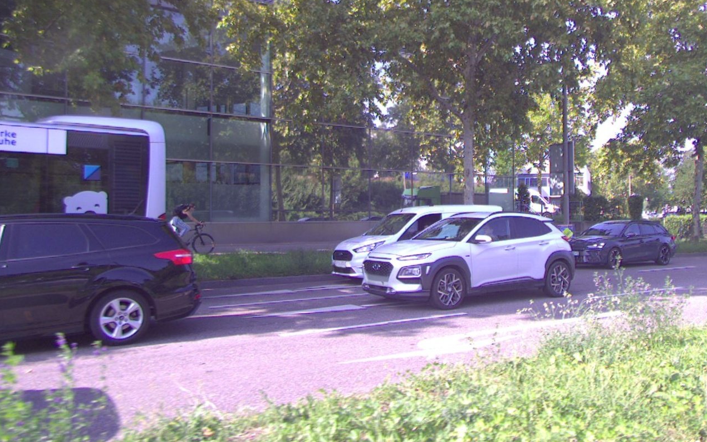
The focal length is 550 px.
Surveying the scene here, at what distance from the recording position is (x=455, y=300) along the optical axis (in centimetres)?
886

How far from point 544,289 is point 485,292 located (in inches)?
42.7

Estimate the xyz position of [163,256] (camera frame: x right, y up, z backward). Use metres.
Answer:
(-2.25, -0.40, -6.77)

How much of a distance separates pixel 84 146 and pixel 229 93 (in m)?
25.7

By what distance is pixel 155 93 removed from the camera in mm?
28440

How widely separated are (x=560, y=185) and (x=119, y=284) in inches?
663

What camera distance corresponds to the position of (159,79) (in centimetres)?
2749

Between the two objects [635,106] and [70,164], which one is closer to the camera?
[70,164]

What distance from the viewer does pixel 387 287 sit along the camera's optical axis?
8747mm

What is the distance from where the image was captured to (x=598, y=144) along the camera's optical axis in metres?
27.1

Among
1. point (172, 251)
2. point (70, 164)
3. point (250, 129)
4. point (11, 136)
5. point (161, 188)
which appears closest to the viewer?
point (172, 251)

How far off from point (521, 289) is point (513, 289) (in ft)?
0.82

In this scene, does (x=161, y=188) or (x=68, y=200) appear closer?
(x=68, y=200)

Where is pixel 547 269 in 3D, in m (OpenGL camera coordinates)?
(3.56, -0.85, -9.84)

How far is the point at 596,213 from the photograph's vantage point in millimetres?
36142

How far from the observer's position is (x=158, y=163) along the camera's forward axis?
939 centimetres

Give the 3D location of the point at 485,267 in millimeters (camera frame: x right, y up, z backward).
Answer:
(2209, -757, -9072)

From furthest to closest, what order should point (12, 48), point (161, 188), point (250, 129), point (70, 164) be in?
point (250, 129) → point (12, 48) → point (70, 164) → point (161, 188)

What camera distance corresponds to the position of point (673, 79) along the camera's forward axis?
20.0m

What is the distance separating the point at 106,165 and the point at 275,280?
517cm

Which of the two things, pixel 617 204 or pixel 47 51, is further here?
pixel 617 204

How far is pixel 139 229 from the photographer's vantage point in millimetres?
6895

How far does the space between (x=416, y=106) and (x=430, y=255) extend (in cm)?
1480
